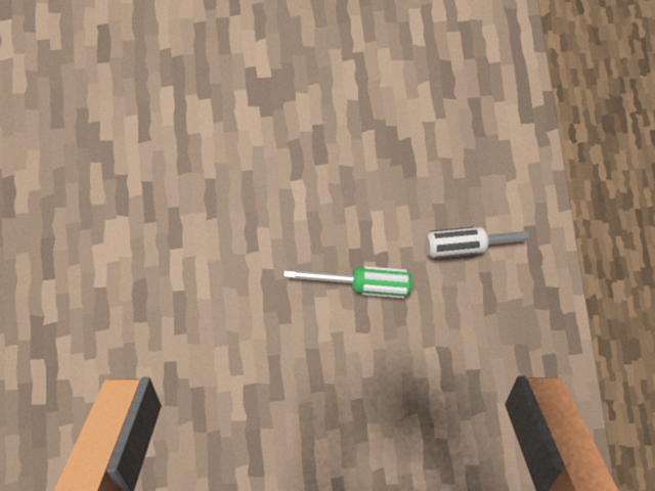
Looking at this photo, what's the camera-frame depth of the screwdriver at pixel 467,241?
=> about 0.406 meters
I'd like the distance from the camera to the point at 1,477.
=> about 0.407 meters
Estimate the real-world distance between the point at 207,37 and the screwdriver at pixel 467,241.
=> about 0.337 meters
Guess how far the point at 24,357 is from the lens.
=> about 0.419 meters
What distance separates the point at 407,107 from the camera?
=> about 0.447 meters
